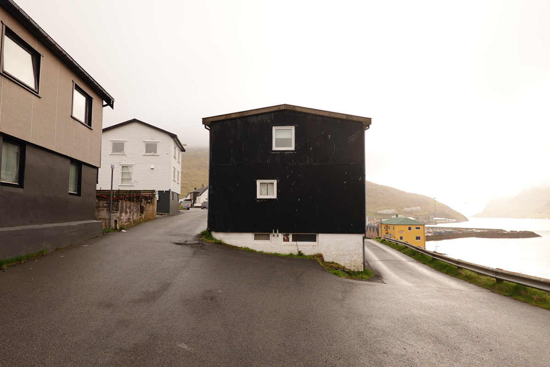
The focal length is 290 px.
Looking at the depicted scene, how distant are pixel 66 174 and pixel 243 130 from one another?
25.8ft

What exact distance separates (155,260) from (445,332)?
27.4ft

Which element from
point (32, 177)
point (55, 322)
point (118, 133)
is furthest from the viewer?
point (118, 133)

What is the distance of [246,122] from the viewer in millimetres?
14922

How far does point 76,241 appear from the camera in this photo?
11.3m

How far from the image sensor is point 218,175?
14633mm

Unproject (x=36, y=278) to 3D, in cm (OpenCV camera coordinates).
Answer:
(-578, 231, 693)

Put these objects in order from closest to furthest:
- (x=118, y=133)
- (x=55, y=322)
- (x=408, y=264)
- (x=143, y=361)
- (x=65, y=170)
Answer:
(x=143, y=361) < (x=55, y=322) < (x=65, y=170) < (x=408, y=264) < (x=118, y=133)

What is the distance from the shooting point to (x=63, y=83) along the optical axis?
35.2 feet

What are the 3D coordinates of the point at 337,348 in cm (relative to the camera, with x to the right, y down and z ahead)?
(99, 262, 454)

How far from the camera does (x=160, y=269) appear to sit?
852 centimetres

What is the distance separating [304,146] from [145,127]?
835 inches

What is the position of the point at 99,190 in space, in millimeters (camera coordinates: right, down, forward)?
(-16103, 651, 26156)

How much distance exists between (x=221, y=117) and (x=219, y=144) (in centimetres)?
145

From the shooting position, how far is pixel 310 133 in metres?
14.7

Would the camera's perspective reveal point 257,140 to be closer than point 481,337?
No

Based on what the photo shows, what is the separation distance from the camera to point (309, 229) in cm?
1426

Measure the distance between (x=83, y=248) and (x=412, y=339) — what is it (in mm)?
10972

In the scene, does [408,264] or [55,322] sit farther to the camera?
[408,264]

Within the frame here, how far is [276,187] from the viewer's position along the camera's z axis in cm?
1445

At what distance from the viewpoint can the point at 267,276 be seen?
911 centimetres

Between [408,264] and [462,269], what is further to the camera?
[408,264]

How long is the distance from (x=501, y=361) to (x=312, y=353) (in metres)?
2.85
